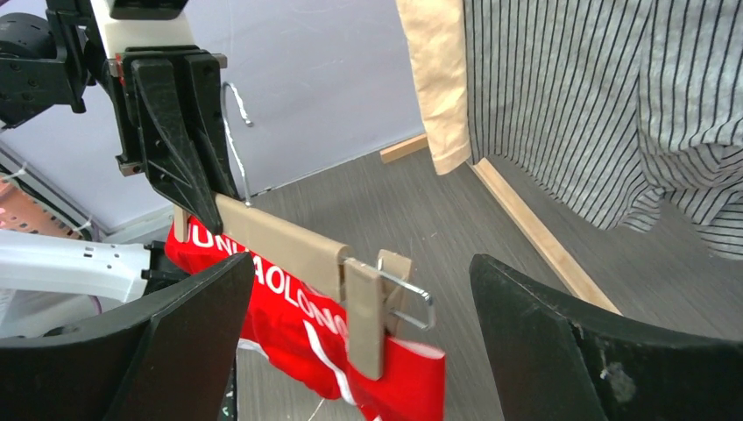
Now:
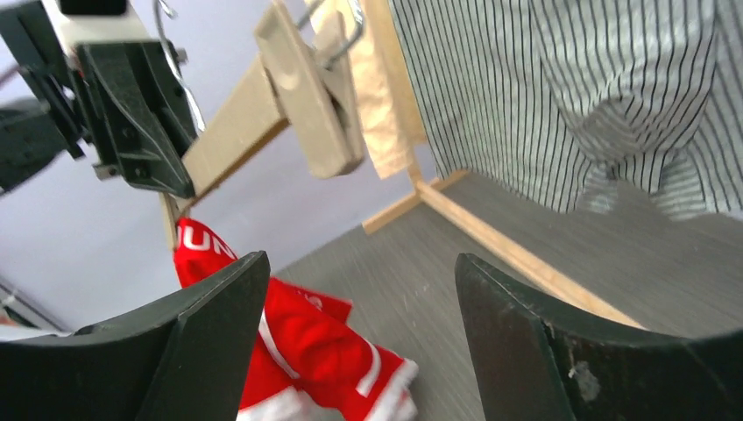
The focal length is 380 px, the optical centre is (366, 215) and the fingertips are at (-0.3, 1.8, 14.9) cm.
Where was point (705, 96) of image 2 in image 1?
out of view
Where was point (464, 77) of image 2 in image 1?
[533, 69]
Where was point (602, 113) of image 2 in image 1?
[695, 152]
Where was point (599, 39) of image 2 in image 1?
[726, 71]
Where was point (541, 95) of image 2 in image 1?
[622, 110]
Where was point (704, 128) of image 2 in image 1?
out of view
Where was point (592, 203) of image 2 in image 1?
[633, 222]
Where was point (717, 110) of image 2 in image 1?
out of view
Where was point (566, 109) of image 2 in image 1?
[649, 134]
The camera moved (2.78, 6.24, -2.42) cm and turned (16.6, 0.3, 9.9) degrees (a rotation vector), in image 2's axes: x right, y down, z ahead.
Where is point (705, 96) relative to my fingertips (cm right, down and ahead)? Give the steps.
In image 1: out of view, so can't triangulate
Estimated depth ≈ 22.5 cm
Right of the camera ≈ 20.3 cm
Down from the camera ≈ -7.2 cm
From the fingertips = (right, down, depth) - fingertips = (20.3, -7.2, 22.5) - (-0.3, 1.8, 14.9) = (20.6, -9.0, 7.6) cm
Between the fingers? no
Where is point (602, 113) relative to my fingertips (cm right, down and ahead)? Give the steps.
In image 1: (695, 152)
Lens distortion: small
Corrected for the turn = (695, 152) rotated by (-16.6, -0.3, -9.9) degrees = (677, 208)
Parallax in y = 208 - 113 = 95 px
Pixels from centre = 208 - 215 = -7 px
Depth = (focal length × move down - pixels from centre × move ahead) / parallax = (380 × 6.24 - (-7) × (-2.42)) / 95 = (2371.2 - 16.94) / 95 = 2354.26 / 95 = 24.8 cm
Right of the camera ≈ 15.6 cm
Down from the camera ≈ -6.7 cm
From the fingertips = (right, down, depth) - fingertips = (15.6, -6.7, 24.8) - (-0.3, 1.8, 14.9) = (15.9, -8.5, 9.9) cm
Between the fingers? no
